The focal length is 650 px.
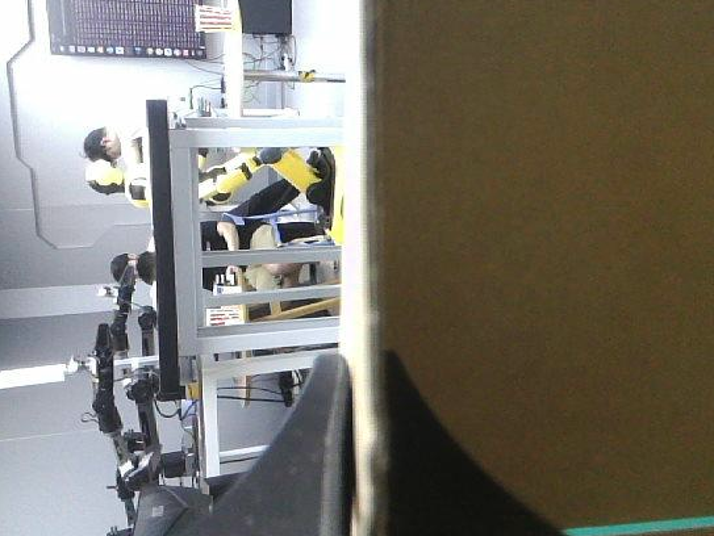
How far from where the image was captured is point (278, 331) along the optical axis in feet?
5.912

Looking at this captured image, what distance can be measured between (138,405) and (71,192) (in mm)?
3190

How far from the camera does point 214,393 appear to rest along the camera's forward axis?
1815 millimetres

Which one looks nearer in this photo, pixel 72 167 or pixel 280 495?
pixel 280 495

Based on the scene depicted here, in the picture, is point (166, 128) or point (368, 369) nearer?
point (368, 369)

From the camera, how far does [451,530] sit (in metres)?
0.067

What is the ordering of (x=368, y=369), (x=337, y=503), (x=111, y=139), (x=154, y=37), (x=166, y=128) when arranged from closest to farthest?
(x=337, y=503) < (x=368, y=369) < (x=166, y=128) < (x=111, y=139) < (x=154, y=37)

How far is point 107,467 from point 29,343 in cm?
140.2

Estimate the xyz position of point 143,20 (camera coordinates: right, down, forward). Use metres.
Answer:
(-1.440, -1.680, 4.327)

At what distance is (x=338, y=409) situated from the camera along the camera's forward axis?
9.6 cm

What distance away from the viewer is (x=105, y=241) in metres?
4.824

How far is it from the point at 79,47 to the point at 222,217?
1.731 metres

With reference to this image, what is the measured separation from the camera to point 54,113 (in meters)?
4.401

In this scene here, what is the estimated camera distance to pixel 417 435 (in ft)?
0.289

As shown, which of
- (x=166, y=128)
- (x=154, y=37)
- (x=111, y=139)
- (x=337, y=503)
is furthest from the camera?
(x=154, y=37)

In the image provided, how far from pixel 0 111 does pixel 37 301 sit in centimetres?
138.2

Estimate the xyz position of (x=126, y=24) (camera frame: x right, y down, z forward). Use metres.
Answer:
(-1.548, -1.645, 4.306)

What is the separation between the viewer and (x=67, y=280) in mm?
4832

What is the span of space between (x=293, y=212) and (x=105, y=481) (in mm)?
1693

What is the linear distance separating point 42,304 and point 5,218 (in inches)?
26.55

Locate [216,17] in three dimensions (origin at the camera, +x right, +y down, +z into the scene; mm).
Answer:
(-585, -1045, 2659)

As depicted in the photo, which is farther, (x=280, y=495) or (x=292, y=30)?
(x=292, y=30)

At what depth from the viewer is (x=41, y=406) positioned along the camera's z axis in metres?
3.909
